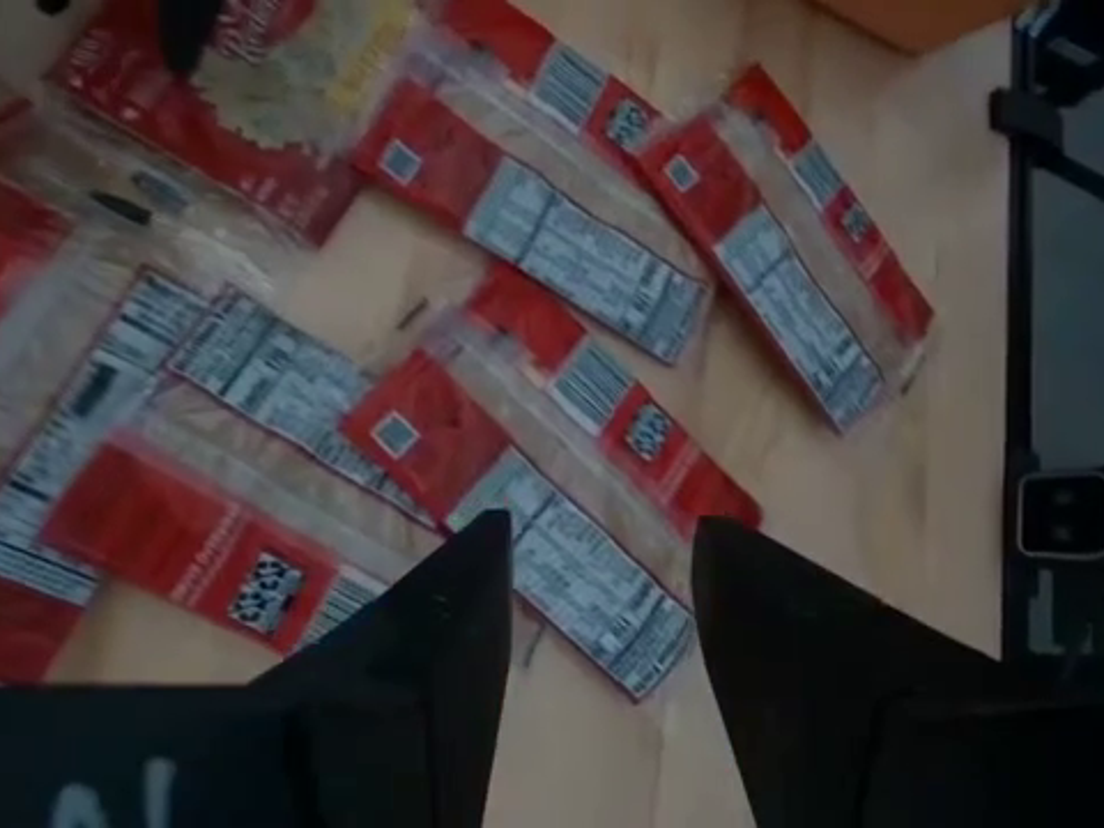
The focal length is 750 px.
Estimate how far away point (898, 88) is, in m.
0.422
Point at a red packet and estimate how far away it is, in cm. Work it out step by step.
Position in the image: (753, 192)
Edge pixels: (700, 115), (897, 387)
Size in the image = √((897 − 700)² + (387 − 115)²) = 336 px
Actual size ≈ 16.2 cm
Depth = focal length × actual size ÷ size in the image = 750 × 16.2 ÷ 336 = 36.2 cm
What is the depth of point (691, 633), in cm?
30.6
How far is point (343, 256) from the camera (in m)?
0.286
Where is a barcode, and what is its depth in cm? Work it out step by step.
Position in the image: (569, 83)
Edge pixels: (541, 68), (595, 104)
Size in the image = √((595 − 541)² + (104 − 68)²) = 65 px
Actual size ≈ 2.7 cm
Depth = focal length × actual size ÷ size in the image = 750 × 2.7 ÷ 65 = 31.2 cm
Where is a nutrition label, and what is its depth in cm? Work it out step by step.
Position in the image: (532, 228)
Edge pixels: (486, 194), (695, 328)
Size in the image = √((695 − 486)² + (328 − 194)²) = 248 px
Actual size ≈ 10.8 cm
Depth = focal length × actual size ÷ size in the image = 750 × 10.8 ÷ 248 = 32.7 cm
